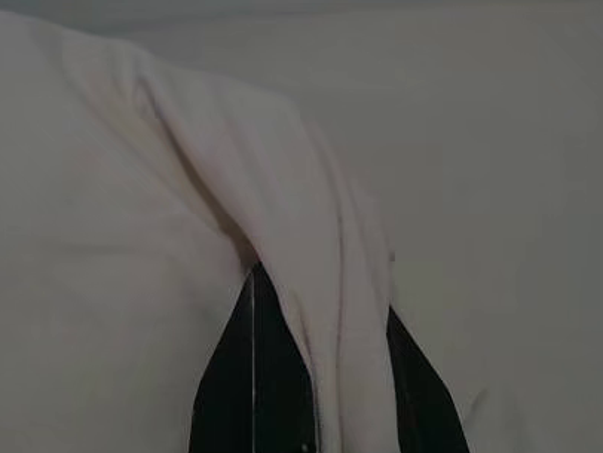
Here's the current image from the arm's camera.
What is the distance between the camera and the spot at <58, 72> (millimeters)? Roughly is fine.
Around 138 mm
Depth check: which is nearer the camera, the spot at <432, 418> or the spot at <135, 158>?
The spot at <432, 418>
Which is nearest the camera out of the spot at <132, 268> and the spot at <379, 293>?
The spot at <379, 293>
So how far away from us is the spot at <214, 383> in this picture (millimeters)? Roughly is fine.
Around 77 mm
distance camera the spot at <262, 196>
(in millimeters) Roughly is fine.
Around 101 mm
